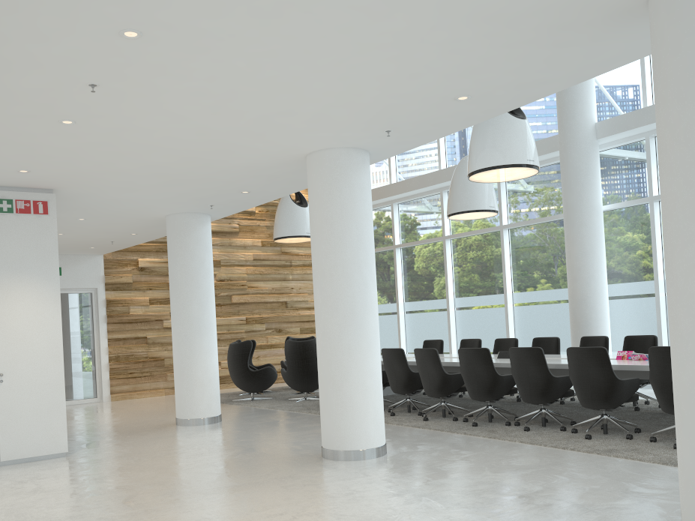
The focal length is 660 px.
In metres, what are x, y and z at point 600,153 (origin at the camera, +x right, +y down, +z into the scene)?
(4.58, -1.93, 12.30)

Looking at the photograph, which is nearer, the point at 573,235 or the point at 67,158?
the point at 67,158

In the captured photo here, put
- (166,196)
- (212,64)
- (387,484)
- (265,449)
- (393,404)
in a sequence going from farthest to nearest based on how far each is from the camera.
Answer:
(393,404), (166,196), (265,449), (387,484), (212,64)

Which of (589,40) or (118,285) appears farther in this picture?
(118,285)

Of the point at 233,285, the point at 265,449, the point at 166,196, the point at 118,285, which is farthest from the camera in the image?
the point at 233,285

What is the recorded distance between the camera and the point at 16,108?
505 cm

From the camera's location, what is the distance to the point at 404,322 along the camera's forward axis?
635 inches

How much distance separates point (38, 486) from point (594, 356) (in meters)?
5.59

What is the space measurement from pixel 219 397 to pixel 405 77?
6.33m

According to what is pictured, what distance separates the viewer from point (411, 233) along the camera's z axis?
16039mm

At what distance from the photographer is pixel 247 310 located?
15.8 m

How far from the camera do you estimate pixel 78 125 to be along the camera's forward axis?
18.2 feet

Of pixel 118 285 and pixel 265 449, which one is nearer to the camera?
pixel 265 449

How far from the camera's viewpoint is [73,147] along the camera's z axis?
6145mm

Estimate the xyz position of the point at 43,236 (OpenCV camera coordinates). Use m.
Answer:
(-3.49, -0.27, 7.61)

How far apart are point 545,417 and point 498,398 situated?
0.61 metres

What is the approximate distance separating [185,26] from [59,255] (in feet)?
35.7

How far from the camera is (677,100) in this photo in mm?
3658

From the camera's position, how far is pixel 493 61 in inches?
186

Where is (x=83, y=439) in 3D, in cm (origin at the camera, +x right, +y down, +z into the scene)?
(-353, 239, 868)

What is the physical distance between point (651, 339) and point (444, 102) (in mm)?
5323

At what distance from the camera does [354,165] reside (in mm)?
6731

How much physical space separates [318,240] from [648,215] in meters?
7.27
